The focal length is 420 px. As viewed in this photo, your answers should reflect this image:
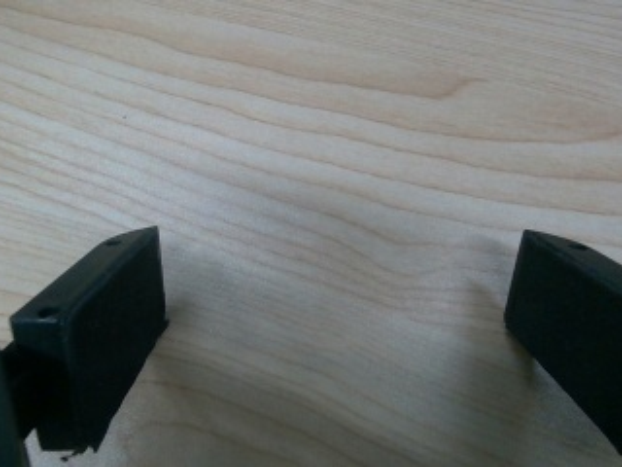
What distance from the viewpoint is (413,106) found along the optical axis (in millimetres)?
133

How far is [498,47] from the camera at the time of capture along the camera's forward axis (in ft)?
0.48

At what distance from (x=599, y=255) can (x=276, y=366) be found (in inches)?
2.66

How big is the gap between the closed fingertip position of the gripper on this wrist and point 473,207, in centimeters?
4.3

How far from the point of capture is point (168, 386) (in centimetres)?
9.3

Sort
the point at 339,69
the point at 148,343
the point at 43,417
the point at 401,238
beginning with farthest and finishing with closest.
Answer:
the point at 339,69 > the point at 401,238 > the point at 148,343 > the point at 43,417

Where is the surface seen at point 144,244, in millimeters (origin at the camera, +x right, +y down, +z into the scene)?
(-32, 2, 80)

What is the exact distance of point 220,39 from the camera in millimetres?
145

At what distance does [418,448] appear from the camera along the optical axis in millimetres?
89

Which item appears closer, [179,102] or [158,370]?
[158,370]

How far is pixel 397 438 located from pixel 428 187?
0.07 metres

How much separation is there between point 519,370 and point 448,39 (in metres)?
0.11

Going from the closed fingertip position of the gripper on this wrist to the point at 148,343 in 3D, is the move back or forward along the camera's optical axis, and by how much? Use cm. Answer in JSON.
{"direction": "back", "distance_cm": 2.7}

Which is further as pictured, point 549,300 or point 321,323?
point 321,323

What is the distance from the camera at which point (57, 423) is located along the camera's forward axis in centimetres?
6.0

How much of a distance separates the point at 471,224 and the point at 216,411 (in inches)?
3.10

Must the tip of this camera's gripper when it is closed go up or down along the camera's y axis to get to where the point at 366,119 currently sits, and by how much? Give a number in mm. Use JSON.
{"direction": "up", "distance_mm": 41}

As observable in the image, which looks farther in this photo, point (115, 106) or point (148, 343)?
point (115, 106)

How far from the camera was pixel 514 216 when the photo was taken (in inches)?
4.55

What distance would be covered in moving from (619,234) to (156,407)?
12.3 cm

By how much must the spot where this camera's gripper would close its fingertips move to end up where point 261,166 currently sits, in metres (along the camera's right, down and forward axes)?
(-0.018, -0.026, 0.008)

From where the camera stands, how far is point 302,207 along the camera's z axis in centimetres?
11.5

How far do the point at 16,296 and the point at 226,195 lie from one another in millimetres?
58

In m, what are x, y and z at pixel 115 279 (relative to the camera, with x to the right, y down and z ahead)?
(-0.032, 0.008, 0.069)

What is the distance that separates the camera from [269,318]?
0.10m

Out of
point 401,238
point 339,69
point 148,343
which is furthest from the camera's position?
point 339,69

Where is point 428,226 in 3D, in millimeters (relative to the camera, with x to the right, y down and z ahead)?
(31, -2, 113)
